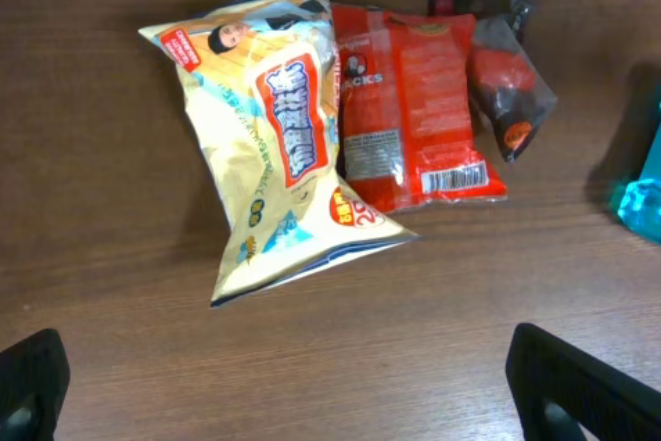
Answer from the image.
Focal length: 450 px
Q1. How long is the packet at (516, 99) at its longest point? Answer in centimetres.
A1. 9.7

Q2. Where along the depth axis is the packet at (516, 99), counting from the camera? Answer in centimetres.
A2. 32.8

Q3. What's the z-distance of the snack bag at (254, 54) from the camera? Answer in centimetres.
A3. 28.5

